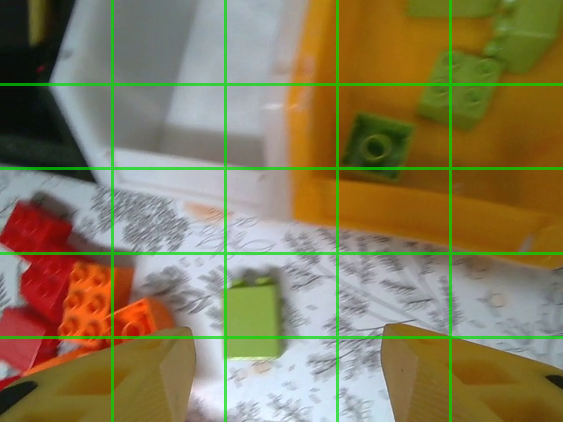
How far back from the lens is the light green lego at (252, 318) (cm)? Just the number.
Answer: 18.7
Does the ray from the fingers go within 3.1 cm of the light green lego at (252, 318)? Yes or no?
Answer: no
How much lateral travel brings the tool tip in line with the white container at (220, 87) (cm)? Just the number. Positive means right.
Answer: -4.3
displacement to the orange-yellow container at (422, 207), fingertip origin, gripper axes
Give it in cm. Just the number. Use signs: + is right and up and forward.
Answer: 6.1, 0.9, 6.8
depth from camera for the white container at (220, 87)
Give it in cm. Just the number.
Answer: 23.2
